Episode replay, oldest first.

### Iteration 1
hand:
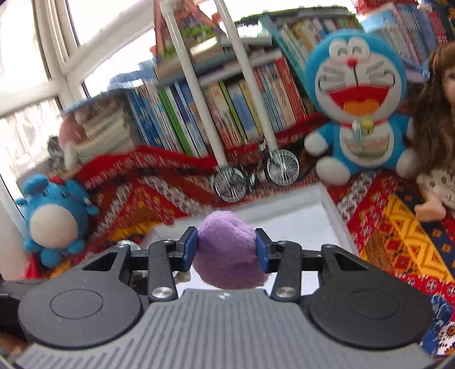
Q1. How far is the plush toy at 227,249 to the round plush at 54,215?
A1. around 52.9 centimetres

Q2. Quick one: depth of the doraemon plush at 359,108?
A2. around 24.9 centimetres

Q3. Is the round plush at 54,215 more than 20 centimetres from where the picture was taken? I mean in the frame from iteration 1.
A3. yes

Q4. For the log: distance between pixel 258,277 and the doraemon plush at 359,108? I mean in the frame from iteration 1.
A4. around 27.1 centimetres


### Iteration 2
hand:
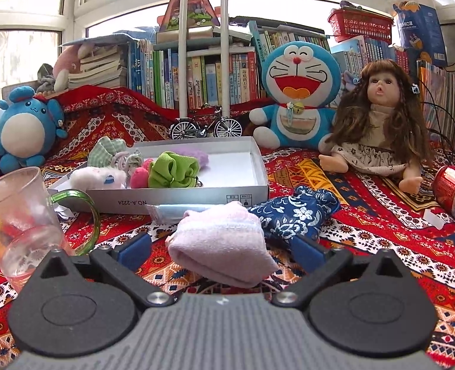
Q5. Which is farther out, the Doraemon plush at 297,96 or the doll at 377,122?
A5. the Doraemon plush

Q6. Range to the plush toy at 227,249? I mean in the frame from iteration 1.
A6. around 12.2 centimetres

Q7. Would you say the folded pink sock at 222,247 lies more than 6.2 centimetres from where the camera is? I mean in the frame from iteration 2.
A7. yes

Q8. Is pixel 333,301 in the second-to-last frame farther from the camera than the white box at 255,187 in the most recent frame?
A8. no

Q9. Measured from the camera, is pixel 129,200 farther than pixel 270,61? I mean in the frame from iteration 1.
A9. yes

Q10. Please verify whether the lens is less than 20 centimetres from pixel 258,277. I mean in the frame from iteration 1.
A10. yes

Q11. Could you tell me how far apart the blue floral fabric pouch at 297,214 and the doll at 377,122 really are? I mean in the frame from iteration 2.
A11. around 27.3 centimetres

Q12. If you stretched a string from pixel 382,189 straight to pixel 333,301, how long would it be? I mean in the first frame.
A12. around 30.2 centimetres

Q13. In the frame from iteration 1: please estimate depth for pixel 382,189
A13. around 26.2 centimetres

